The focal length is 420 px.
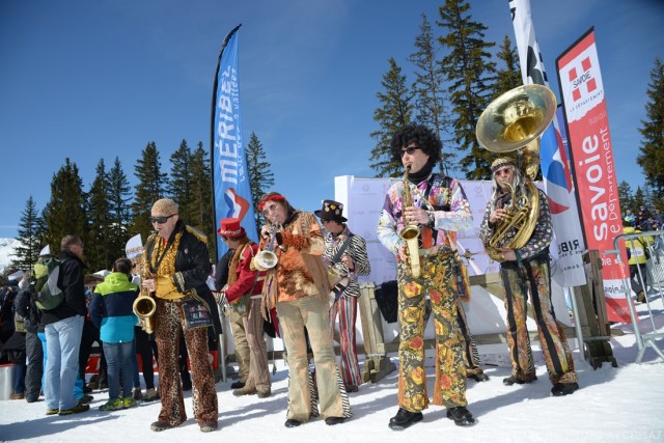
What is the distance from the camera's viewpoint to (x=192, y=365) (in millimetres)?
4020

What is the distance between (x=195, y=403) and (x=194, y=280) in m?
1.17

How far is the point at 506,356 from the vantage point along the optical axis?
565cm

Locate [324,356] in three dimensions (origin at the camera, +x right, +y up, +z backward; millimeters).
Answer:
(-70, -1206, -3727)

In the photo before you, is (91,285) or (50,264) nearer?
(50,264)

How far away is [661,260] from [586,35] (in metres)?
3.06

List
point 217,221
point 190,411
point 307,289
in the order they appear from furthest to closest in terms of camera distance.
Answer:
point 217,221, point 190,411, point 307,289

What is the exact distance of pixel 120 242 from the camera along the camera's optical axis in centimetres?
4259

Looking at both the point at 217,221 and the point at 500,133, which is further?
the point at 217,221

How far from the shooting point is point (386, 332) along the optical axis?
5988 mm

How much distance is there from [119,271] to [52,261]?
2.68 feet

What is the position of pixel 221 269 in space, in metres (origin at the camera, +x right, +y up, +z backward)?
(-1.52, -0.66, -5.72)

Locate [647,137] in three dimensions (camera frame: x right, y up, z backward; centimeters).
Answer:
(2684, 714, -3541)

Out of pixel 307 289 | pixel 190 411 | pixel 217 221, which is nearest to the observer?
pixel 307 289

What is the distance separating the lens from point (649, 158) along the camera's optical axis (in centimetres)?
3378

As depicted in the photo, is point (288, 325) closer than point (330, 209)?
Yes

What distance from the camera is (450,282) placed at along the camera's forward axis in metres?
3.47

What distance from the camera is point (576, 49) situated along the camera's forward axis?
5191 mm

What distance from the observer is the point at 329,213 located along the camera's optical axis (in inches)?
211

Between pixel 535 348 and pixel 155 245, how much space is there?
546 centimetres

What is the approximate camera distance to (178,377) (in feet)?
13.8

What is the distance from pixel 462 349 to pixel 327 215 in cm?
250

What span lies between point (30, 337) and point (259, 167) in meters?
39.2
